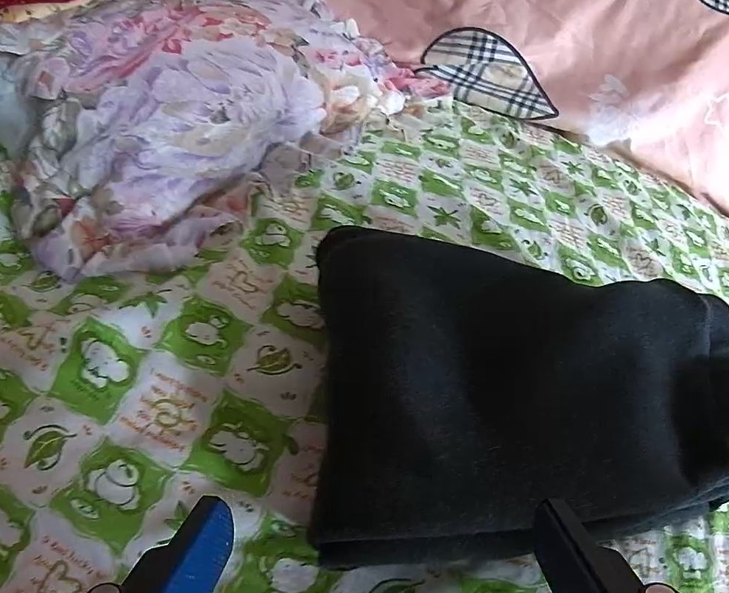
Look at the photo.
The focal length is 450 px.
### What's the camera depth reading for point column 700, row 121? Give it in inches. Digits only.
16.9

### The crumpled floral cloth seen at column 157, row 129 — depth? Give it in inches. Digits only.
10.6

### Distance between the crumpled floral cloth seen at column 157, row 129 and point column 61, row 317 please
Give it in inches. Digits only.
5.6

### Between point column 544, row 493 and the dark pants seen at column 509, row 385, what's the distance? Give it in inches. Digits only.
1.8

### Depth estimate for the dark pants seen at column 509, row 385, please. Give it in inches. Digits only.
6.6

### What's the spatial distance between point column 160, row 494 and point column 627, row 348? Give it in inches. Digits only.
8.4

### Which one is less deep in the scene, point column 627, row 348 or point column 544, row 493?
point column 544, row 493

